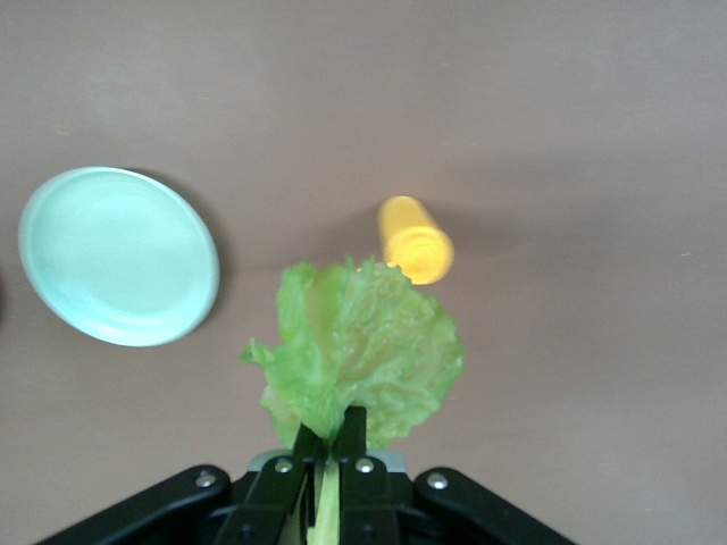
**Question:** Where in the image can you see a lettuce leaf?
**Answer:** column 357, row 352

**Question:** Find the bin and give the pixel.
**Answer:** Not in this picture

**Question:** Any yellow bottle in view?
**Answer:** Yes

